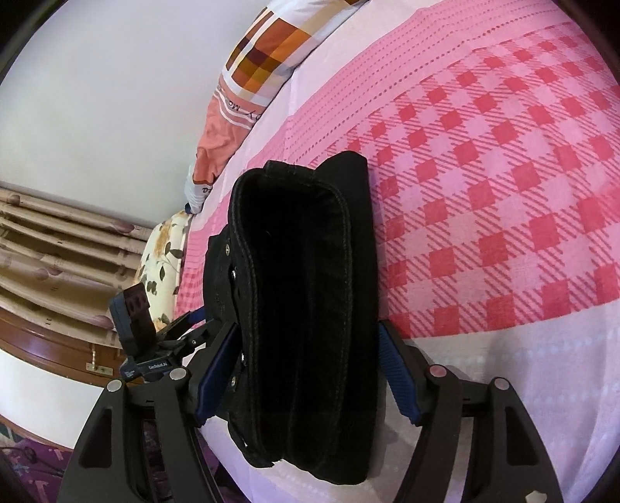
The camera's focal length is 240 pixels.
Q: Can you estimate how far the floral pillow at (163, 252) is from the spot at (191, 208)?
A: 21.5 cm
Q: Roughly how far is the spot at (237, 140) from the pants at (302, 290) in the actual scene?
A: 53.7 cm
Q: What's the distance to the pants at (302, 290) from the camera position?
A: 12.5 cm
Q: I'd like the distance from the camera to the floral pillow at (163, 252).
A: 81.7 cm
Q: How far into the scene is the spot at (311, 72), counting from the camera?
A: 28.9 cm
